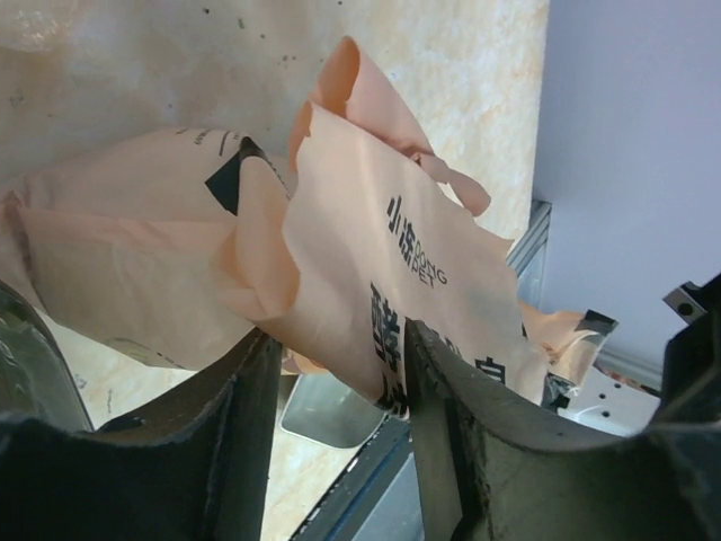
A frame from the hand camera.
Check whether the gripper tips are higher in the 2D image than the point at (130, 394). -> yes
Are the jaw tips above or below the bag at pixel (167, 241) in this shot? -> below
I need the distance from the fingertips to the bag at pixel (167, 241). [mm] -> 61
